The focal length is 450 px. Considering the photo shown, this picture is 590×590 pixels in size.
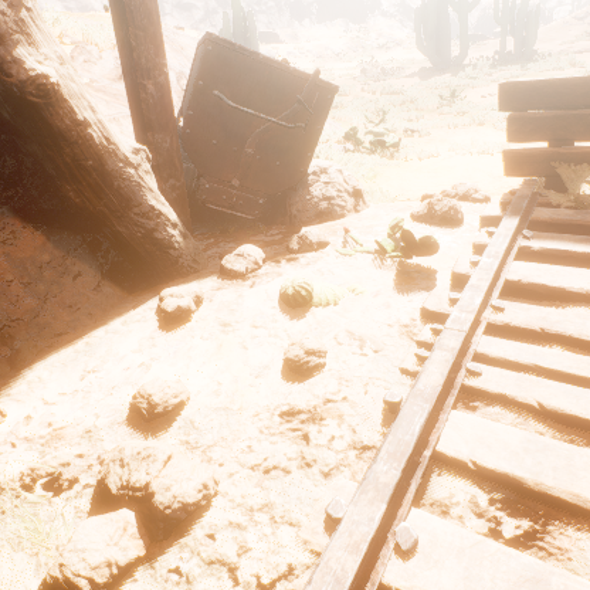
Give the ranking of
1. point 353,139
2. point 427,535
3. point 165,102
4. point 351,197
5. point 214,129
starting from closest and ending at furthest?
point 427,535 → point 165,102 → point 214,129 → point 351,197 → point 353,139

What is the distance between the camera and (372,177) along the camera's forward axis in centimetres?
502

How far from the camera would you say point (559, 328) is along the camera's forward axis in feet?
6.18

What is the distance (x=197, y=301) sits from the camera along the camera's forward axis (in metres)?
2.30

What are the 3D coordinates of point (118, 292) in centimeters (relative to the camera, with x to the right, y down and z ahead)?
(-101, -2, 261)

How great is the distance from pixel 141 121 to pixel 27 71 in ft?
3.85

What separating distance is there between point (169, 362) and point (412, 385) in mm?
990

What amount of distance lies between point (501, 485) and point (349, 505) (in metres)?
0.48

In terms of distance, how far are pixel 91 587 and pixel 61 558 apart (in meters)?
0.11

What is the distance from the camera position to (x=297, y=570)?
124 cm

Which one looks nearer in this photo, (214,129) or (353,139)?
(214,129)

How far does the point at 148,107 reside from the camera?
2841 millimetres

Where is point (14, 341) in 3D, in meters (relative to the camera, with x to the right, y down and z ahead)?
(-1.24, 0.19, 2.04)

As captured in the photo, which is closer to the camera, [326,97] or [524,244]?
[524,244]

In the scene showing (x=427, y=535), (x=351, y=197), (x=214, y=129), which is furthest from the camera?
(x=351, y=197)

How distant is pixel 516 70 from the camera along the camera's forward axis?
47.5ft

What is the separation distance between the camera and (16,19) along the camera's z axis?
5.78ft

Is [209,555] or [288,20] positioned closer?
[209,555]

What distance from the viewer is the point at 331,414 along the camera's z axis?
1.64 metres

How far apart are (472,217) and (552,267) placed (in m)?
1.29

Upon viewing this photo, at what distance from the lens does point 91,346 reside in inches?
81.4

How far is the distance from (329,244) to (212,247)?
0.84 metres

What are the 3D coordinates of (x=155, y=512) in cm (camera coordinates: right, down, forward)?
(-39, 60, 132)
